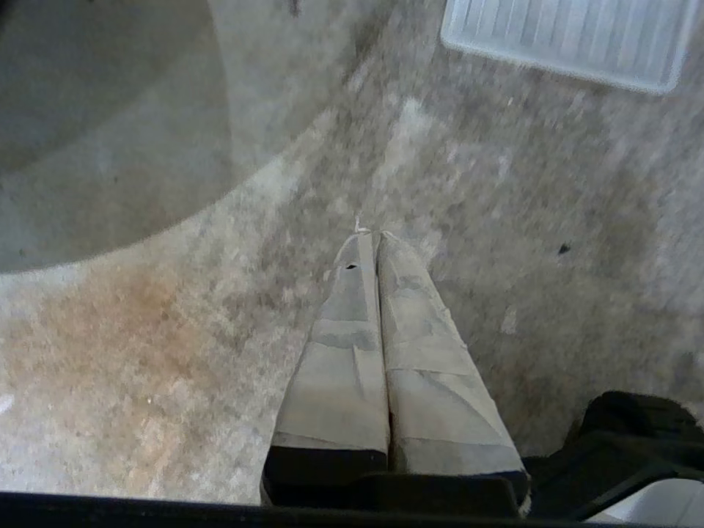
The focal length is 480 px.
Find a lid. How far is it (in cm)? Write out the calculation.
Location: (567, 33)
Edge pixels: (448, 47), (687, 47)
Size in the image = 687 - 448 = 239 px
Physical size: about 27.4 cm
Depth = focal length * physical size / size in the image = 480 * 27.4 / 239 = 55.0 cm
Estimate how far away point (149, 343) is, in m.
0.564
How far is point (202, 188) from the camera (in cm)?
55.2
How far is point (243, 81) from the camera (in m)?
0.543
